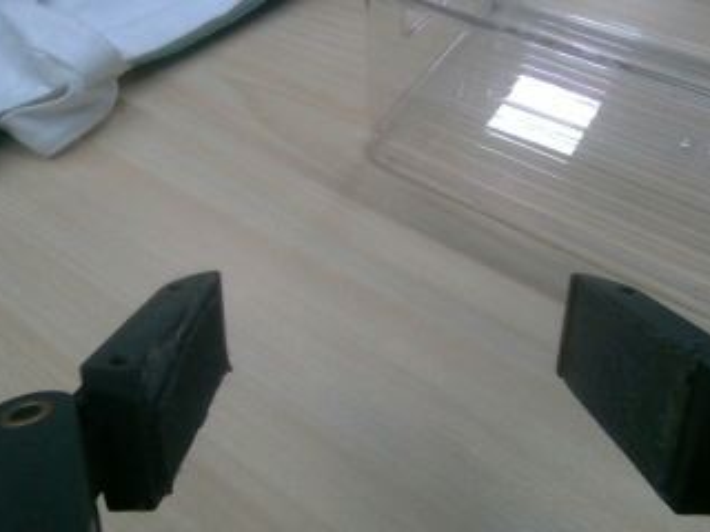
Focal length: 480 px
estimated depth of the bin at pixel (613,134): 0.22m
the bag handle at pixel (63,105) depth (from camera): 0.22m
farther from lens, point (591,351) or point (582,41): point (582,41)
